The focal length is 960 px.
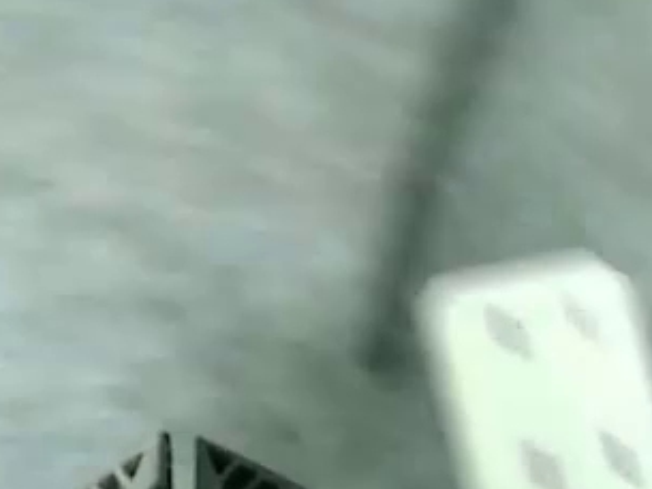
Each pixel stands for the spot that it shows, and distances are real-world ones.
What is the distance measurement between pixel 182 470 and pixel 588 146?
96 millimetres

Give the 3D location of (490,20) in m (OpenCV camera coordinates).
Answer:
(0.032, -0.043, 0.191)

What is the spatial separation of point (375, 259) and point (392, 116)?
0.028 m

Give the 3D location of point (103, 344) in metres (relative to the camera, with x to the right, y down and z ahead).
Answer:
(-0.041, 0.018, 0.175)

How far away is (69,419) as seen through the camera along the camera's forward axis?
171 millimetres

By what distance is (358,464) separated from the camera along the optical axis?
0.169 metres

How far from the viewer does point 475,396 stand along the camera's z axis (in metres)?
0.153

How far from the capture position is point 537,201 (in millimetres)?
182

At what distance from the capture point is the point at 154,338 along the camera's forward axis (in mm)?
175

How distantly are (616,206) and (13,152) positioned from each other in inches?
4.49

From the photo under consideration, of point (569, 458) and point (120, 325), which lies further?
point (120, 325)

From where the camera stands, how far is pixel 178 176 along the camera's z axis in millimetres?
183

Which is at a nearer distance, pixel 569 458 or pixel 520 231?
pixel 569 458

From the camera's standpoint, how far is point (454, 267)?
0.179 m

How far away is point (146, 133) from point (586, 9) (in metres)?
0.088

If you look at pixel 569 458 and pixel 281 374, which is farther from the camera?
pixel 281 374

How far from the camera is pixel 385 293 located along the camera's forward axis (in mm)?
177

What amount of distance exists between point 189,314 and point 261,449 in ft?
0.092

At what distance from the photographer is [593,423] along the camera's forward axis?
15.1 centimetres

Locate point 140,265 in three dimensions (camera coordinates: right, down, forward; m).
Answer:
(-0.035, 0.004, 0.178)

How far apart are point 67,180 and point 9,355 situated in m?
0.035
